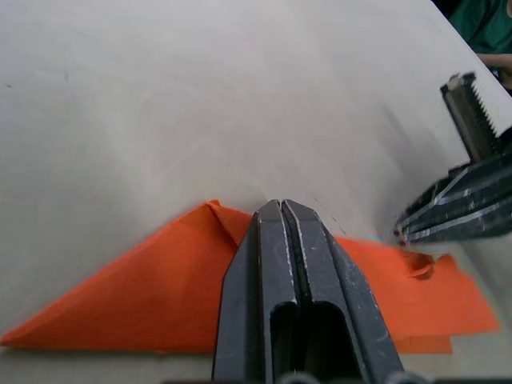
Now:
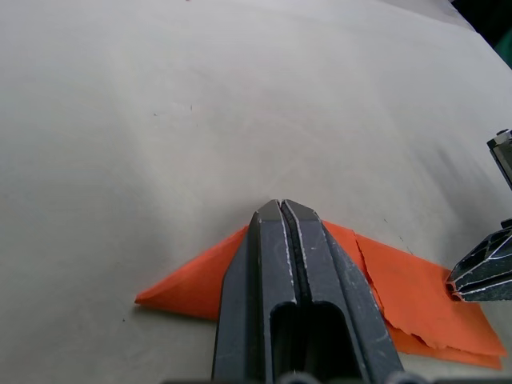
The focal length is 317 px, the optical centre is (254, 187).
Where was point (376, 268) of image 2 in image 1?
hidden
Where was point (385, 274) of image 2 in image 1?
hidden
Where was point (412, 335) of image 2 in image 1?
hidden
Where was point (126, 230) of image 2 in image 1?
out of view
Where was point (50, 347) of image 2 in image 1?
out of view
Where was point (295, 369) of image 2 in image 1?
on the gripper
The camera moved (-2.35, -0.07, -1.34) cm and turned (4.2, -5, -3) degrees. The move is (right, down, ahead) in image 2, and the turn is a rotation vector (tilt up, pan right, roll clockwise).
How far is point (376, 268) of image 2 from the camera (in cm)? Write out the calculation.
Match in image 1: hidden, so can't triangulate
Estimated depth: about 10.6 cm
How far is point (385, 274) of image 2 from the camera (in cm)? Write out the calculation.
Match in image 1: hidden, so can't triangulate
Estimated depth: about 10.6 cm
